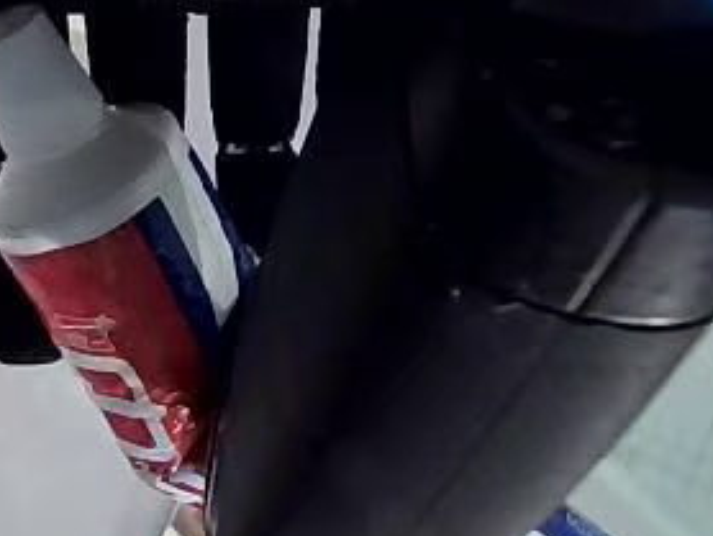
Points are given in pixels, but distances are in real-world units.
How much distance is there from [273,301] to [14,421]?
0.611 metres

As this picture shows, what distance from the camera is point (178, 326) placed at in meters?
0.086

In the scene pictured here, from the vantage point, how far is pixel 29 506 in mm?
622

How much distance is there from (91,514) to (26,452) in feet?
0.247

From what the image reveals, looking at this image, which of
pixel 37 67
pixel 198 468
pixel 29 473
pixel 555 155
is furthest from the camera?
pixel 29 473

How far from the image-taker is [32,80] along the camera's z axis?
0.256 ft

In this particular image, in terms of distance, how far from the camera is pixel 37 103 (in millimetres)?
79

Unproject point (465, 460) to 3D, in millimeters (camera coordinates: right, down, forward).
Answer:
(9, 15, 65)

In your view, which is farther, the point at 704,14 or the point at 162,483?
the point at 162,483

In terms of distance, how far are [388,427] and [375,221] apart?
0.060 ft

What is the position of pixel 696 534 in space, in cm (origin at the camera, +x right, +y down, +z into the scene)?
(28.2, 22.3, 71.0)

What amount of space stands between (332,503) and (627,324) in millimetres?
31

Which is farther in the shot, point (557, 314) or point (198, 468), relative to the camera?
point (198, 468)

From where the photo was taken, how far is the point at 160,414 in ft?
0.303

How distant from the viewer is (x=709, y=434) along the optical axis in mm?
690

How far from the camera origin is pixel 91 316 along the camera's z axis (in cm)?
8.3

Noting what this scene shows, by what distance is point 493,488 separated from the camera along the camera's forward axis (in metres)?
0.068
